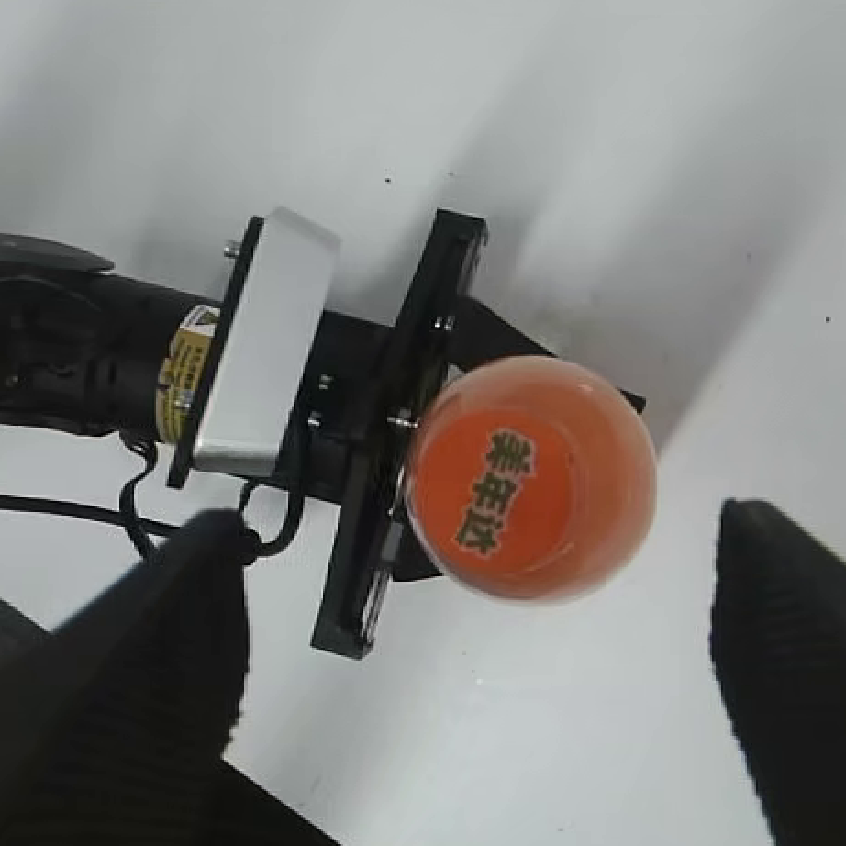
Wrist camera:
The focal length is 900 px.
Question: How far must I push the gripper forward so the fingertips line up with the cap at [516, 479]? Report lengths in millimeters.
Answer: Still 32mm.

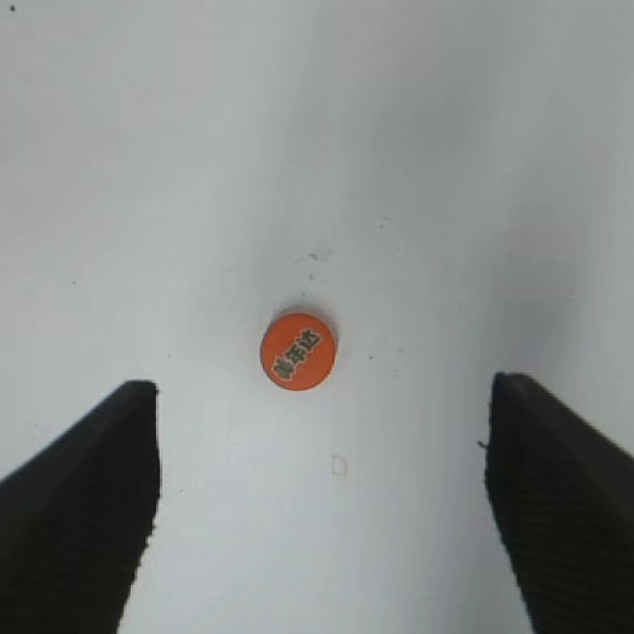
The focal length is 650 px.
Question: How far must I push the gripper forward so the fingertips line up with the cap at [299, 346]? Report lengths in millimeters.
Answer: Still 109mm.

